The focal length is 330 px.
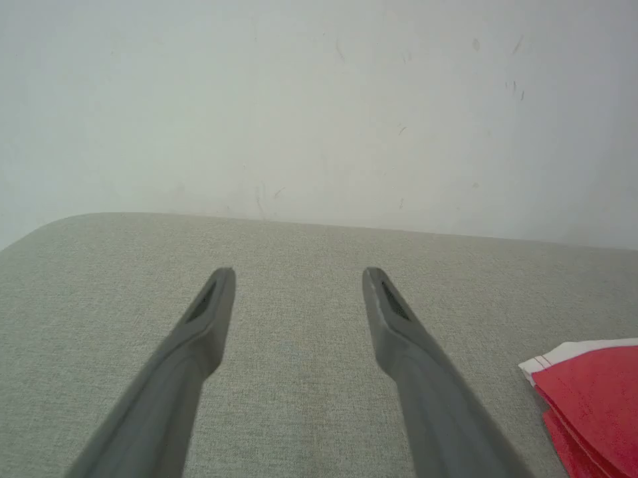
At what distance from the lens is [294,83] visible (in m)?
0.532

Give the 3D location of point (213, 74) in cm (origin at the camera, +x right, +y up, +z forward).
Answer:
(-16.8, 26.2, 52.2)

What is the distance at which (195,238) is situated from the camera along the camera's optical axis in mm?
418

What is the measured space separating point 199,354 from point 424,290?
30.2 cm

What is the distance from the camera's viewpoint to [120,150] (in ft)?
1.880

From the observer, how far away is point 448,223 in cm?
64.4

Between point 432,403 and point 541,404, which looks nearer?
point 432,403

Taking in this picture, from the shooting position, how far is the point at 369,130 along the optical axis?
0.566m

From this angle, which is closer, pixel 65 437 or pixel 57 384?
pixel 65 437

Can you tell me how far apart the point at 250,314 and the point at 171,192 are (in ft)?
1.373

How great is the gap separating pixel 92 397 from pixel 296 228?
1.018 ft

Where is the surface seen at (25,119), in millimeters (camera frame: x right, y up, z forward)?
(-507, 208, 541)

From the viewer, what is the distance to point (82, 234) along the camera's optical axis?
40.4 centimetres

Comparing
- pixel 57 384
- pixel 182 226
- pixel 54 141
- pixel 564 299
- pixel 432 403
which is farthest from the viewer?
pixel 54 141

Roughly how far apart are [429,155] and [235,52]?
1.192 feet

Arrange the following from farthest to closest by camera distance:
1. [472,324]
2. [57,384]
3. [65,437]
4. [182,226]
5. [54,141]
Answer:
1. [54,141]
2. [182,226]
3. [472,324]
4. [57,384]
5. [65,437]

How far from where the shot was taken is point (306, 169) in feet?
1.954

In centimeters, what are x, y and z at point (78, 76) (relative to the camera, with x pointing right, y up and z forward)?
(-38.8, 26.5, 51.4)

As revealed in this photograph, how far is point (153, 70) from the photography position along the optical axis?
1.694 feet

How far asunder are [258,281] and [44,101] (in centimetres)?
52.6

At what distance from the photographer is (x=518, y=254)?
1.475ft

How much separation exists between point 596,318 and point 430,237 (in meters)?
0.210
